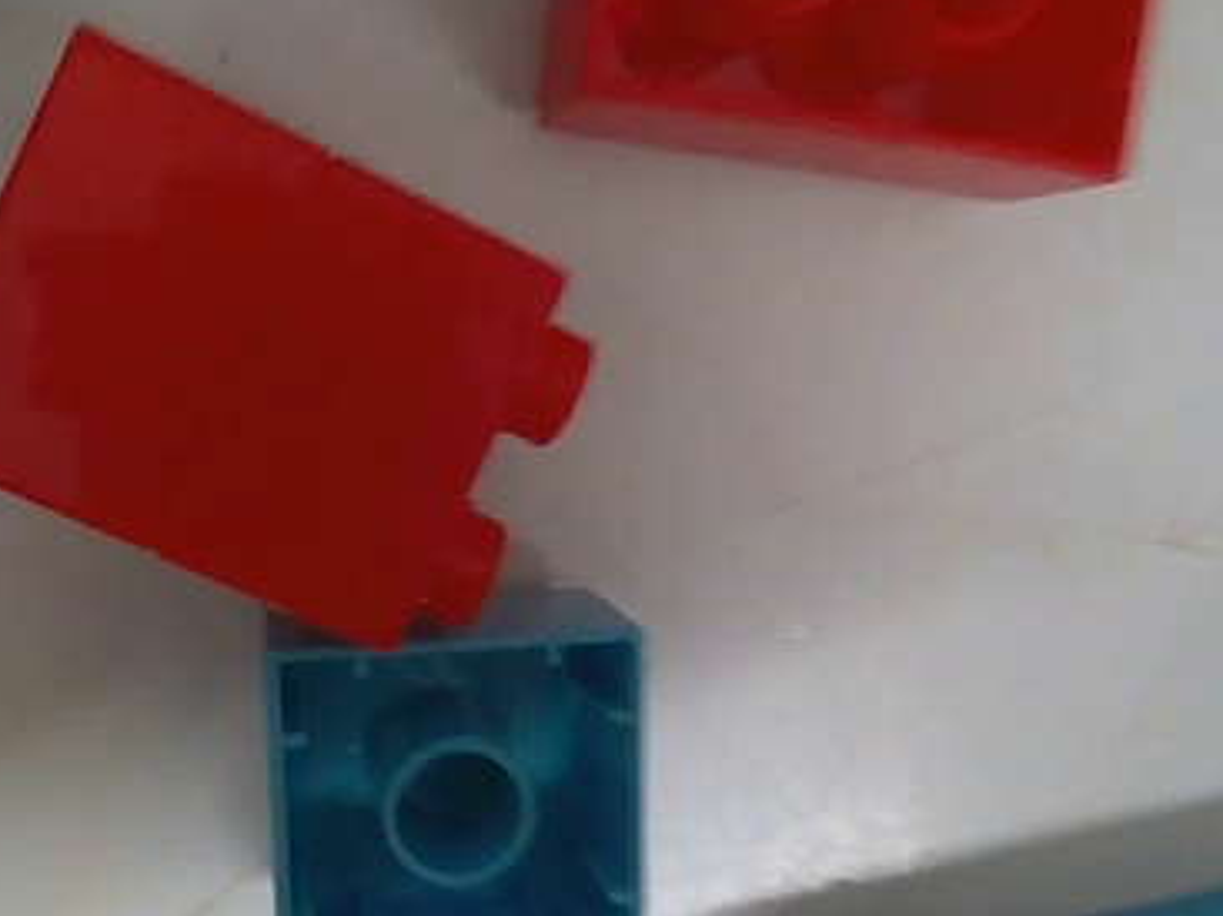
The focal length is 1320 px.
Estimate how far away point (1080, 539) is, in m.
0.140
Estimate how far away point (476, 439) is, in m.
0.097
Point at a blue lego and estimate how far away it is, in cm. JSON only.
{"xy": [456, 770], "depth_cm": 11.8}
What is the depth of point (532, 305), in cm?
9.6
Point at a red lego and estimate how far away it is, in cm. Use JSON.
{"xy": [232, 352], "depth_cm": 9.3}
